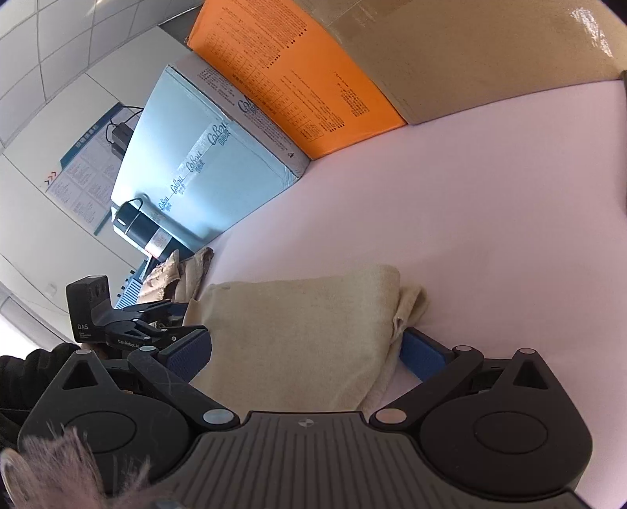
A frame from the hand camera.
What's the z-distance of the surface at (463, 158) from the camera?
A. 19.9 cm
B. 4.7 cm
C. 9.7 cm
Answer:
A.
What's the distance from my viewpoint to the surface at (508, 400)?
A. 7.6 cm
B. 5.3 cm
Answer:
B.
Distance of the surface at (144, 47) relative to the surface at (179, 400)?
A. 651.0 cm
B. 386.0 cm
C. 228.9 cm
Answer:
B.
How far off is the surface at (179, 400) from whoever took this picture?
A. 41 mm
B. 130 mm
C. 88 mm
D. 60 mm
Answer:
D.
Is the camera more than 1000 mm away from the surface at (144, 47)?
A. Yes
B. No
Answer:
A.
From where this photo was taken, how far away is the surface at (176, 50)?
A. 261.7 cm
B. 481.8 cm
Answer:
A.
